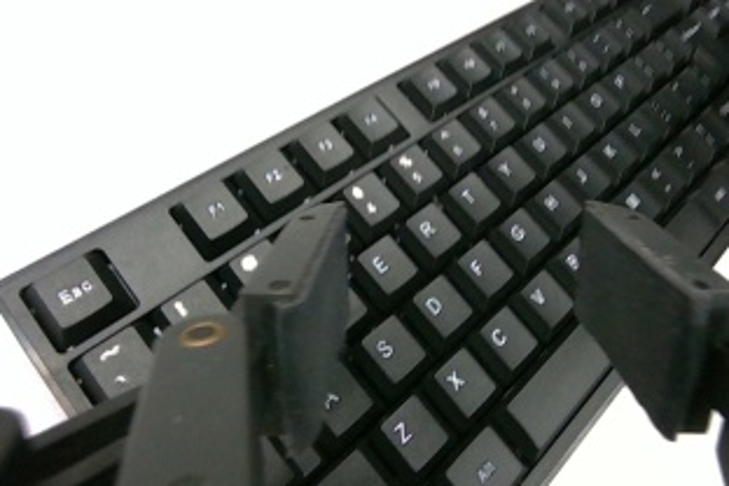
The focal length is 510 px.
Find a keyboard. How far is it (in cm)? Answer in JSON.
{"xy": [627, 96], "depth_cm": 20.4}
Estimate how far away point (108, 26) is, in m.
0.182
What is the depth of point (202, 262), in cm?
13.4
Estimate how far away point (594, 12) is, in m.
0.224
